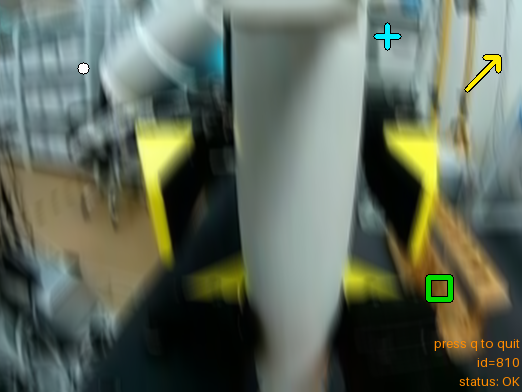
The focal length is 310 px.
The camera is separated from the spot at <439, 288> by one foot.
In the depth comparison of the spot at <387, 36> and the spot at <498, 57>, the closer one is the spot at <387, 36>.
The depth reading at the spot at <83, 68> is seven feet.
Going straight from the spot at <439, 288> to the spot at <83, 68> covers nine feet.
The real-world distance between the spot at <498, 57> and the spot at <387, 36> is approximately four feet.
